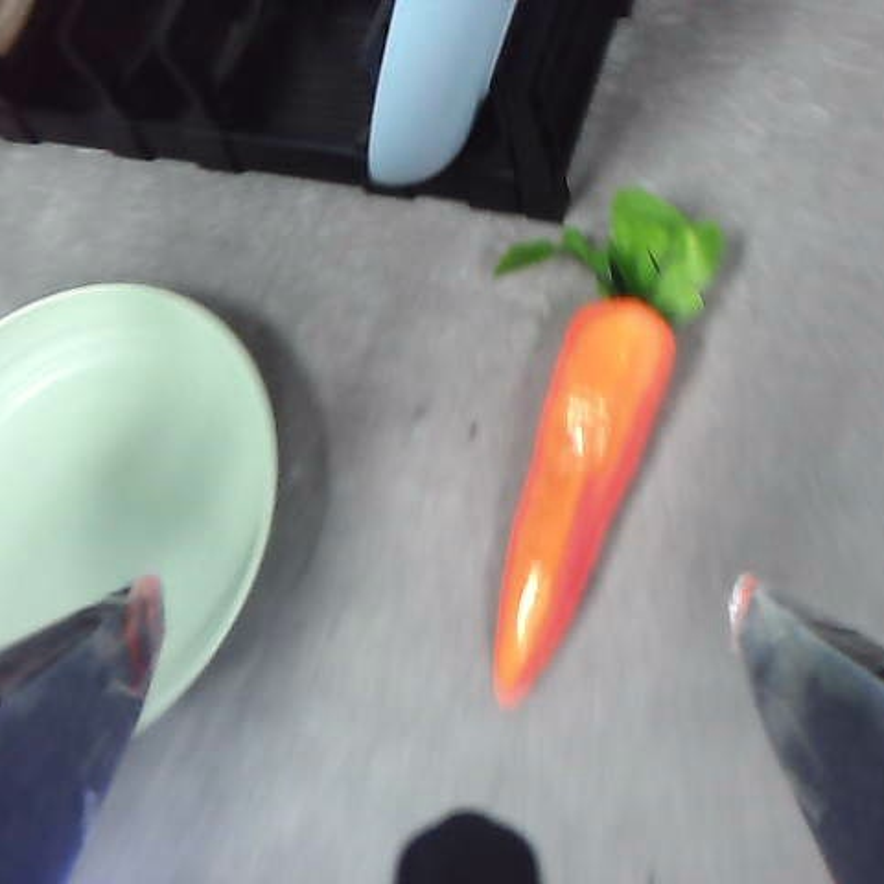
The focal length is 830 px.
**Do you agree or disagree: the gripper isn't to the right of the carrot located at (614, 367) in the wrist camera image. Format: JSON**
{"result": "agree"}

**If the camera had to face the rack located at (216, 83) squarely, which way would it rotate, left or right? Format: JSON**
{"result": "left"}

